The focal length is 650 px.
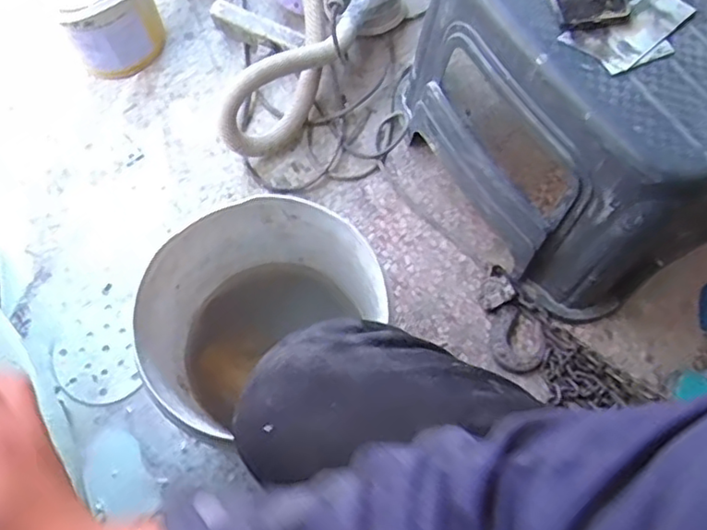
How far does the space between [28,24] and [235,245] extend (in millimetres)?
700

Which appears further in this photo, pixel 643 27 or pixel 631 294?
pixel 631 294

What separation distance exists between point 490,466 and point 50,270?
79.9cm

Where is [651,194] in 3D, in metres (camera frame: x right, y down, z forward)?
(0.298, -0.072, 0.662)

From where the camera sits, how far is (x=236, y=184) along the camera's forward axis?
993 mm

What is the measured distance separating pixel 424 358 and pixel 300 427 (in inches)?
4.40

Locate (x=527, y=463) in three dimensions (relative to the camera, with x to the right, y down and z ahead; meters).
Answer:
(0.090, 0.102, 0.348)

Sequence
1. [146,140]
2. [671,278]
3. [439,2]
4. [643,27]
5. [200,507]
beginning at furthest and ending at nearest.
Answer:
1. [146,140]
2. [671,278]
3. [439,2]
4. [643,27]
5. [200,507]

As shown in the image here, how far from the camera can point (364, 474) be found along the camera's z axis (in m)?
0.386

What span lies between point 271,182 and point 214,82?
222mm

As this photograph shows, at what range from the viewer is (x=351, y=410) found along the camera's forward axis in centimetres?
46.2

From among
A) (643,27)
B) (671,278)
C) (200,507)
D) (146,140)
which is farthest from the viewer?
(146,140)

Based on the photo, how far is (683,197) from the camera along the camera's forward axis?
0.657 meters

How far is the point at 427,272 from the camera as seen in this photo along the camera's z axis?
3.114 feet

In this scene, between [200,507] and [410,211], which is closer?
[200,507]

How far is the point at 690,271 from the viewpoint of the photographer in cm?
91.0

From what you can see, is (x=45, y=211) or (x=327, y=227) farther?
(x=45, y=211)

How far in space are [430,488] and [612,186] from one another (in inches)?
17.66

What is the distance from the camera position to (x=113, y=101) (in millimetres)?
1051

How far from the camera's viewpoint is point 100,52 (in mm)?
1007

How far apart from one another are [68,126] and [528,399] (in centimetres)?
86.6

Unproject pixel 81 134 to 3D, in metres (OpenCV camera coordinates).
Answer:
(-0.445, -0.215, 1.037)

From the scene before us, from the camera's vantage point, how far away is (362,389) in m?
0.471
